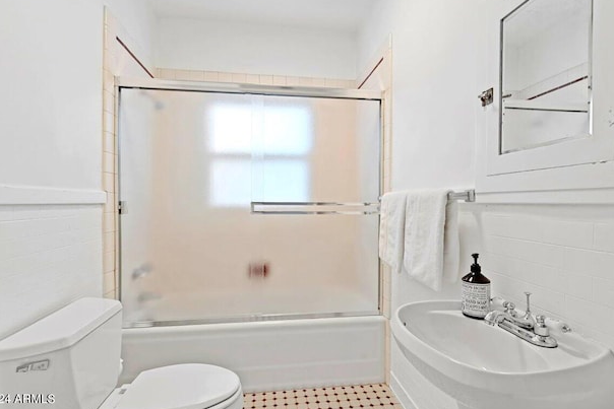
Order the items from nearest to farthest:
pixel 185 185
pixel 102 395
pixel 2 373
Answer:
pixel 2 373
pixel 102 395
pixel 185 185

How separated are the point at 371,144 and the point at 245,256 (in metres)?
1.08

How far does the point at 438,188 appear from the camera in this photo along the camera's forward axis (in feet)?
5.24

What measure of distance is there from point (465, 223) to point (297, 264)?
43.7 inches

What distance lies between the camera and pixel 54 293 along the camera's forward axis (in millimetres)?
1404

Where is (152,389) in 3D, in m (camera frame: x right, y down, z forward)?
(-0.62, 0.74, 1.42)

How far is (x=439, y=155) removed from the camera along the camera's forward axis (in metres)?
1.60

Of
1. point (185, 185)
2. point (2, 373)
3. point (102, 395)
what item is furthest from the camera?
point (185, 185)

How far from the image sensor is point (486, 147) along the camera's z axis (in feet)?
4.05

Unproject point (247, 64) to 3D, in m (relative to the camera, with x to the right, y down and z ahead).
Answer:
(-0.50, -1.17, 2.93)

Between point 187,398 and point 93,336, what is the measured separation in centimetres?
42

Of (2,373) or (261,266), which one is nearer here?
(2,373)

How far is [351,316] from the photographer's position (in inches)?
89.6

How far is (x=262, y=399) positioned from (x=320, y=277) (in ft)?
2.56

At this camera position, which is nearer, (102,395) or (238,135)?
(102,395)

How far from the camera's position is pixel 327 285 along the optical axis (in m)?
2.26

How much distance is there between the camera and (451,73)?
59.2 inches

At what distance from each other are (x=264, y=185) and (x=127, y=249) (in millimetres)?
882

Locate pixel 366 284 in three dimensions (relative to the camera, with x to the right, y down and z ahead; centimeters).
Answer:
(39, 53, 232)

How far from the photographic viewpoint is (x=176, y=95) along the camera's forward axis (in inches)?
82.5

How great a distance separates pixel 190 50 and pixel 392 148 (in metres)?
1.87

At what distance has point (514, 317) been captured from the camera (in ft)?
3.42
